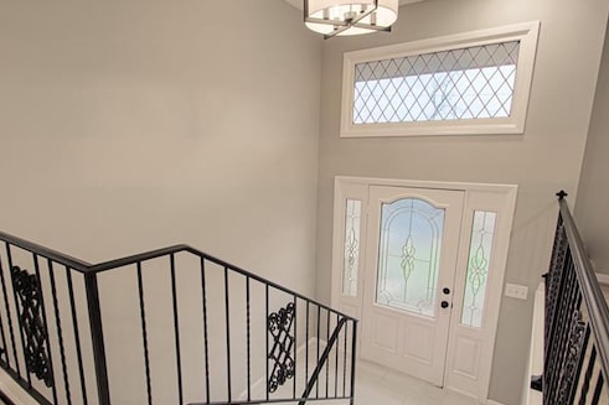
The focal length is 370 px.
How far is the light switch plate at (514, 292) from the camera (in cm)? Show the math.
Edge pixels: (504, 289), (528, 293)
Real span ≈ 23.2 cm
Span in pixels = √((528 - 504)² + (293 - 289)²) = 24 px
Depth = focal length · real span / span in pixels = 370 · 23.2 / 24 = 357.7 cm
